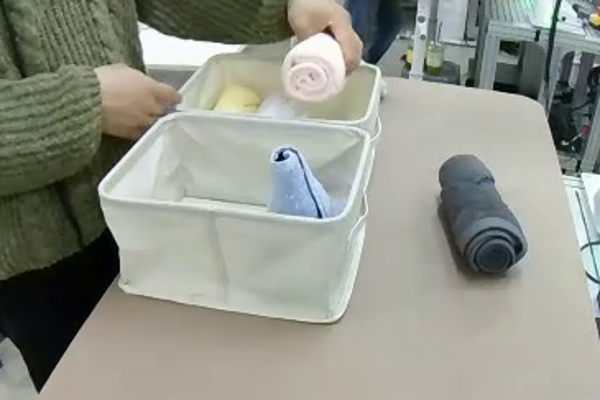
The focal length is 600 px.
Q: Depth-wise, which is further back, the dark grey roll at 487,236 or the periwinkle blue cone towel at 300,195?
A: dark grey roll
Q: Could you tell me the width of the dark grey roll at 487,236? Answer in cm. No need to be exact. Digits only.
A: 8
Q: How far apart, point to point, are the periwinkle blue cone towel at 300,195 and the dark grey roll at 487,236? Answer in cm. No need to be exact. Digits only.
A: 25
